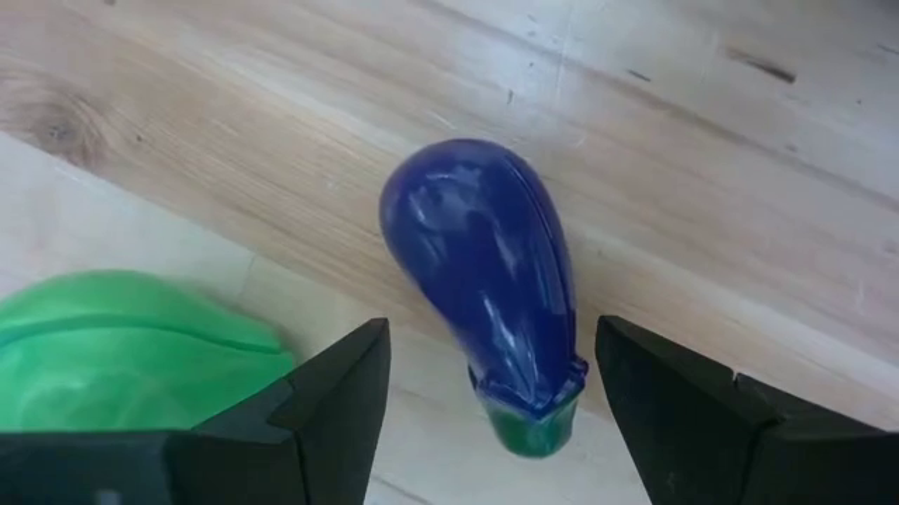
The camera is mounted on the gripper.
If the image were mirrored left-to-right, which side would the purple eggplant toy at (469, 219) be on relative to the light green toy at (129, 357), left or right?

left

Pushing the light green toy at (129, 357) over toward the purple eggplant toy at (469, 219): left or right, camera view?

right

